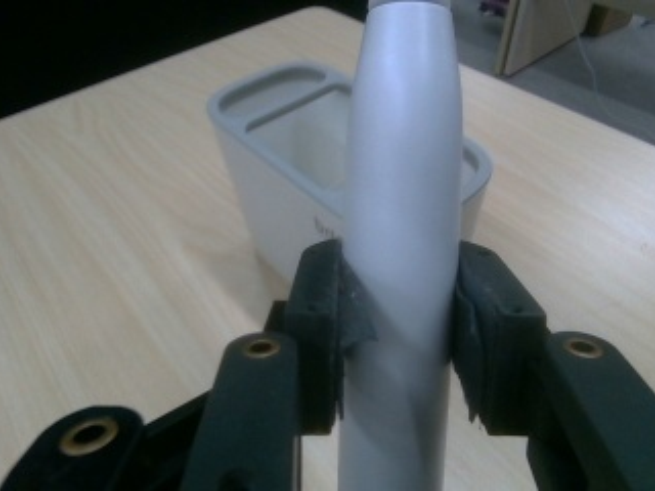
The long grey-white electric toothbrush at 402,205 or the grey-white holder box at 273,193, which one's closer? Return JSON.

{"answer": "long grey-white electric toothbrush"}

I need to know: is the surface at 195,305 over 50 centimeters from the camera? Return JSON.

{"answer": false}

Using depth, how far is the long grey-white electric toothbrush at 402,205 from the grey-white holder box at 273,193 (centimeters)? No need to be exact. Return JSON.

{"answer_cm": 15}

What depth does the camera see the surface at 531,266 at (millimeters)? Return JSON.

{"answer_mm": 295}

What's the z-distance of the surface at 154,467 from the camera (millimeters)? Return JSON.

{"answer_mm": 62}

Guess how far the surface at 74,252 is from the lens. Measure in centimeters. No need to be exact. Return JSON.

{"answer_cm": 33}

